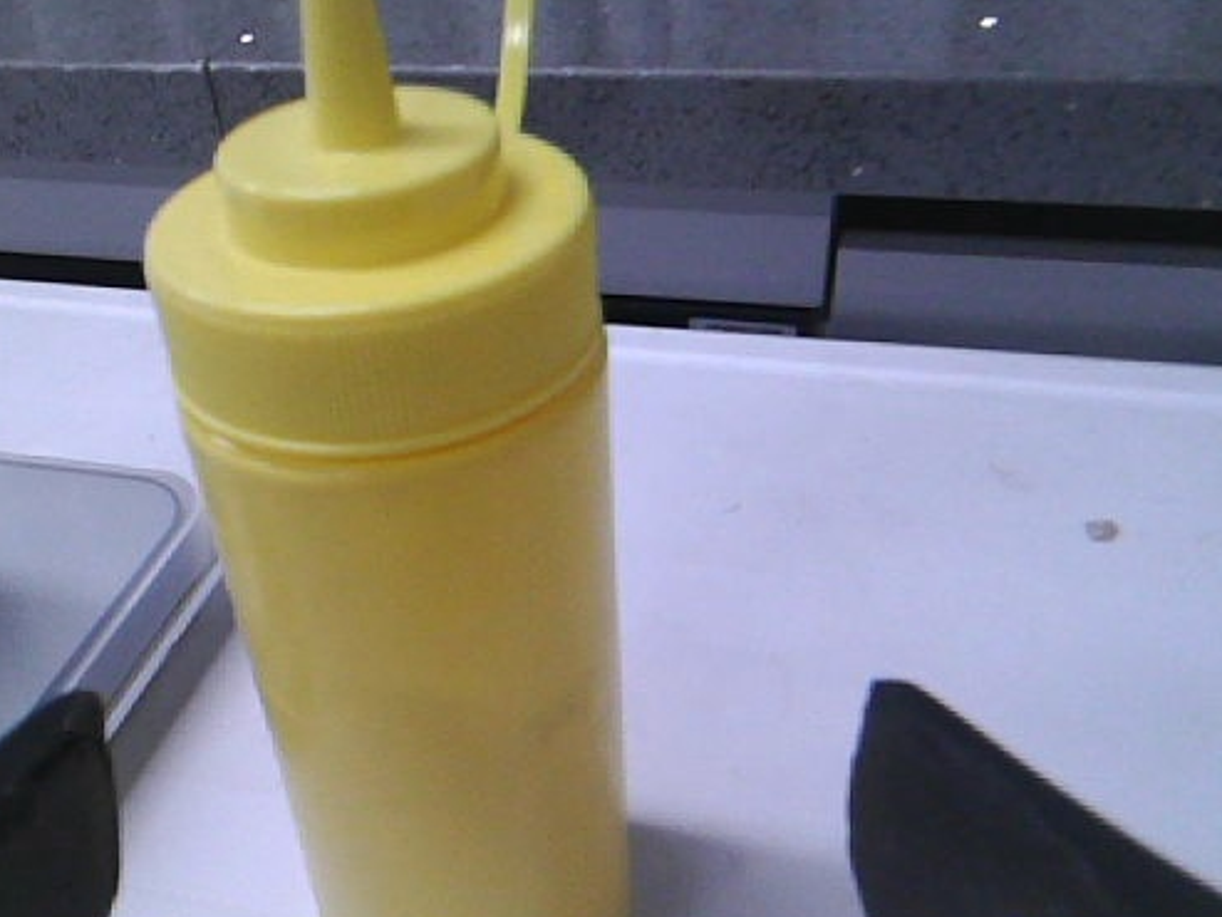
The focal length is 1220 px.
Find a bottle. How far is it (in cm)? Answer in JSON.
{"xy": [375, 276], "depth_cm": 14.9}
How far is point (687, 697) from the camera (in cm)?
30.4
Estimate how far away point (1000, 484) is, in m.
0.360
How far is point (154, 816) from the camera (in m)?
0.288
